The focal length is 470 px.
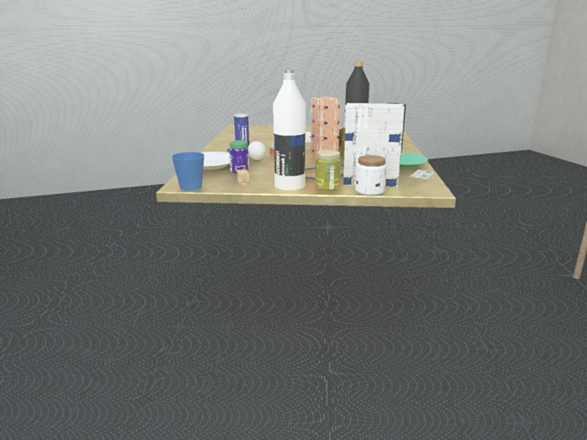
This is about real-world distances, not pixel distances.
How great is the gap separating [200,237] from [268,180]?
1426 mm

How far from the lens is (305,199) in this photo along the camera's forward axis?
1291mm

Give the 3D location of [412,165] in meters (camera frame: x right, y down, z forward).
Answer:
(0.392, -0.180, 1.547)

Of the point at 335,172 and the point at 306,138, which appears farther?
the point at 306,138

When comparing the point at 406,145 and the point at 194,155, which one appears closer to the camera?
the point at 194,155

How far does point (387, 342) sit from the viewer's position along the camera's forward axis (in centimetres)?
181.4

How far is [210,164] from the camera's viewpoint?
1567mm

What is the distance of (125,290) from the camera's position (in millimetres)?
2183

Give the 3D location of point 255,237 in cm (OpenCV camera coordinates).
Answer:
(-22.0, 10.1, 274.5)

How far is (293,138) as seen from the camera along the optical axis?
127.3 centimetres

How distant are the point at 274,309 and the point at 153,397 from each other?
0.643 metres

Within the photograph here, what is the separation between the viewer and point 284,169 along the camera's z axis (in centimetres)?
130.8

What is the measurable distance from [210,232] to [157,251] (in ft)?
1.204

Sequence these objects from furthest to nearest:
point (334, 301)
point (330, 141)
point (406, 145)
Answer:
point (334, 301)
point (406, 145)
point (330, 141)

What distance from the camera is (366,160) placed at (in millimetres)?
1251

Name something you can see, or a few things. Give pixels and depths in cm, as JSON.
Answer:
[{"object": "card", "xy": [422, 174], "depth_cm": 146.8}, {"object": "box", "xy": [373, 138], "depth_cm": 130.6}, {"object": "jar", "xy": [327, 169], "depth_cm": 129.3}]

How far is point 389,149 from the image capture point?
4.302 feet

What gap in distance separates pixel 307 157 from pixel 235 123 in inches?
11.52
